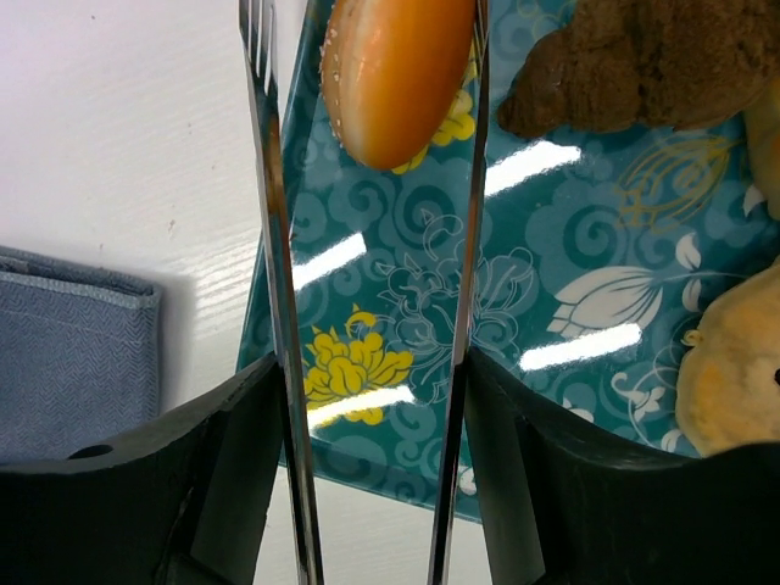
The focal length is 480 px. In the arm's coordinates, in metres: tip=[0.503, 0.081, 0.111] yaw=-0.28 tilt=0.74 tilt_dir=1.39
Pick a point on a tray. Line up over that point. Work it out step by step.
Tray: at (401, 317)
Going straight down, the gripper lands at: (396, 317)
Offset right in the picture ≈ 0.002 m
Offset up in the picture ≈ 0.001 m
Picture right, in the arm's axes = (cos(yaw), sin(yaw)) = (cos(-0.28), sin(-0.28)) = (0.961, -0.276)
Picture up, in the arm's axes = (-sin(yaw), cos(yaw)) = (0.276, 0.961)
Move = offset right × picture right + offset up × picture up = 0.002 × (0.961, -0.276) + 0.001 × (0.276, 0.961) = (0.002, 0.000) m
Target = tip + move = (0.503, 0.081) + (0.002, 0.000) = (0.505, 0.081) m
Distance to move = √(0.002² + 0.000²) = 0.002 m
Lined up already (within 0.02 m)? 0.002 < 0.02, so yes
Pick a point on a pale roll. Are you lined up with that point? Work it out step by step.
Pale roll: at (731, 366)
Going straight down, the gripper lands at: (396, 317)
Offset right in the picture ≈ 0.132 m
Offset up in the picture ≈ -0.015 m
Picture right, in the arm's axes = (cos(yaw), sin(yaw)) = (cos(-0.28), sin(-0.28)) = (0.961, -0.276)
Picture up, in the arm's axes = (-sin(yaw), cos(yaw)) = (0.276, 0.961)
Move = offset right × picture right + offset up × picture up = 0.132 × (0.961, -0.276) + (-0.015) × (0.276, 0.961) = (0.123, -0.051) m
Target = tip + move = (0.503, 0.081) + (0.123, -0.051) = (0.626, 0.030) m
Distance to move = √(0.123² + (-0.051)²) = 0.133 m
Lined up (within 0.02 m)? 0.133 ≥ 0.02, so no
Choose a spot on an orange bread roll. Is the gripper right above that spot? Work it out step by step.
Orange bread roll: at (395, 67)
Going straight down, the gripper lands at: (396, 317)
Offset right in the picture ≈ 0.005 m
Offset up in the picture ≈ 0.090 m
Picture right, in the arm's axes = (cos(yaw), sin(yaw)) = (cos(-0.28), sin(-0.28)) = (0.961, -0.276)
Picture up, in the arm's axes = (-sin(yaw), cos(yaw)) = (0.276, 0.961)
Move = offset right × picture right + offset up × picture up = 0.005 × (0.961, -0.276) + 0.090 × (0.276, 0.961) = (0.030, 0.085) m
Target = tip + move = (0.503, 0.081) + (0.030, 0.085) = (0.533, 0.166) m
Distance to move = √(0.030² + 0.085²) = 0.090 m
Lined up (within 0.02 m)? 0.090 ≥ 0.02, so no
